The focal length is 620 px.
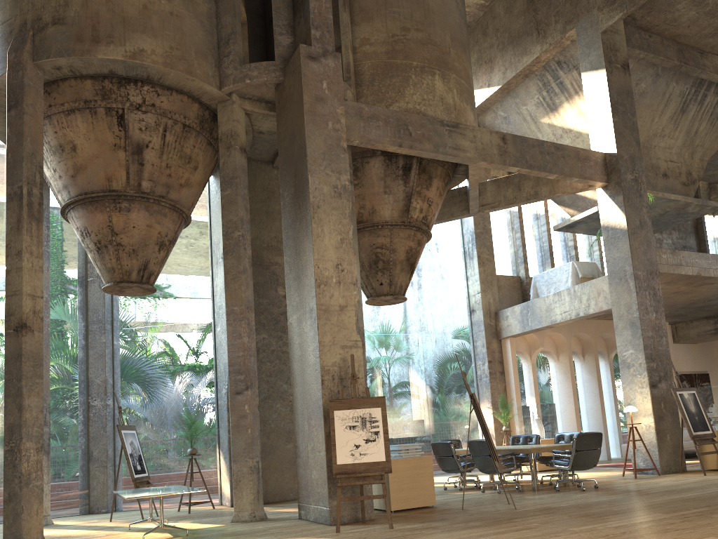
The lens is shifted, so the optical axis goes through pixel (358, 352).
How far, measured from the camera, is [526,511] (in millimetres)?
7675

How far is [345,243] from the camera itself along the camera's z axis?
8.33m

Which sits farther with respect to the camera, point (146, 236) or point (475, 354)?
point (475, 354)

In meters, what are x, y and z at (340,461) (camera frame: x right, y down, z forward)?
(-0.22, 1.28, 7.29)

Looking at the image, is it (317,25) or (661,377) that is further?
(661,377)

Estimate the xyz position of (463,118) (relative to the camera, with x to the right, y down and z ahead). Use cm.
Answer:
(189, -423, 1112)

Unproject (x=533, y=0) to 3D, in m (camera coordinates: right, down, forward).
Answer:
(4.02, -8.09, 14.15)

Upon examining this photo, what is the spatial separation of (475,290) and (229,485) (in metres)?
8.39

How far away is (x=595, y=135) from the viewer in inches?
494

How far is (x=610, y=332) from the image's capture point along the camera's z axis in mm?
17338

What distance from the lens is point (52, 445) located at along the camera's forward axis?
38973mm

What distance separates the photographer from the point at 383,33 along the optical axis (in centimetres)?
1058

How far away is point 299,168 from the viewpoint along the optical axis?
8.51m

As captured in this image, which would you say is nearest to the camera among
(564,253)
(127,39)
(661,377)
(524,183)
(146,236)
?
(127,39)

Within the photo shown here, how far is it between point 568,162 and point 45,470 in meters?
10.9

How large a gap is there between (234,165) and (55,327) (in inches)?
1525

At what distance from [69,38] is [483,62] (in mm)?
10817

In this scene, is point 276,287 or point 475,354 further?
point 475,354

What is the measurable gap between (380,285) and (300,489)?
462 cm

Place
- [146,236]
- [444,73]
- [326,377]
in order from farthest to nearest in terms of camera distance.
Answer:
[444,73] → [146,236] → [326,377]

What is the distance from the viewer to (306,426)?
8317mm

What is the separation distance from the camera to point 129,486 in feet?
127

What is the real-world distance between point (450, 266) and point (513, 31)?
4732 cm
